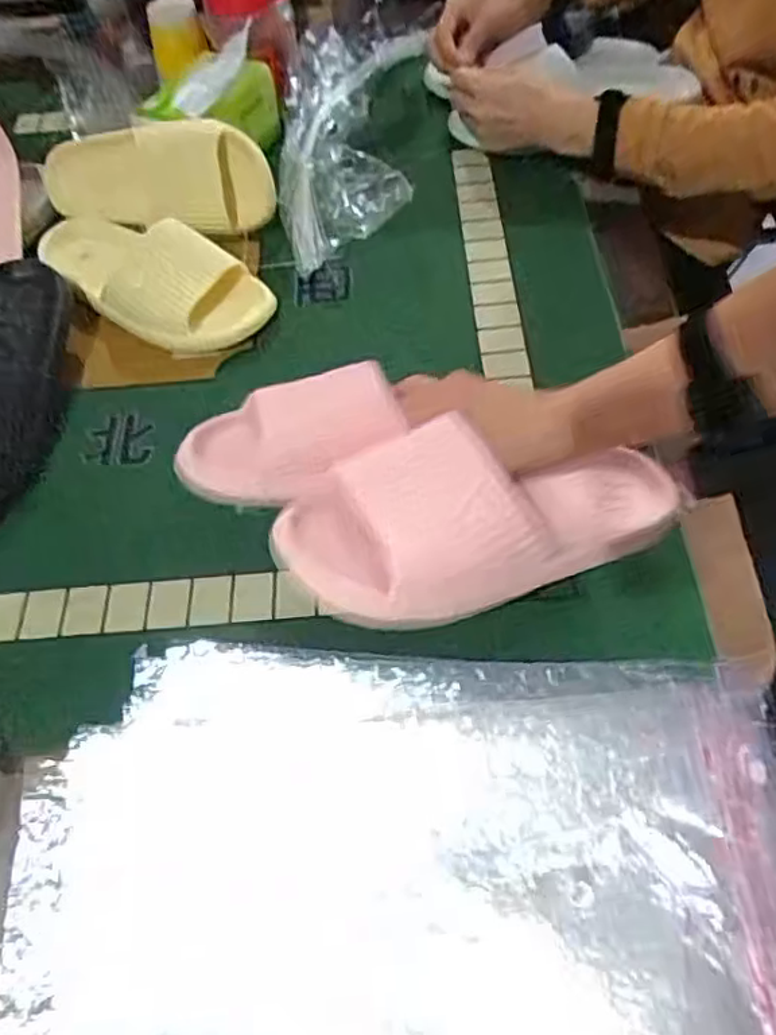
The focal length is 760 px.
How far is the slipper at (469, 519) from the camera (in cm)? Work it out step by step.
Edges: (302, 589), (645, 455)
Physical span across the view ≈ 21.9 cm
Apparent span = √((645 − 302)² + (589 − 455)²) = 368 px
Depth = focal length × physical span / apparent span = 760 × 21.9 / 368 = 45.2 cm
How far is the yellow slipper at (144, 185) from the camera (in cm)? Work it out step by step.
Edges: (42, 178), (273, 178)
Physical span across the view ≈ 22.8 cm
Apparent span = 273 − 42 = 231 px
Depth = focal length × physical span / apparent span = 760 × 22.8 / 231 = 75.0 cm
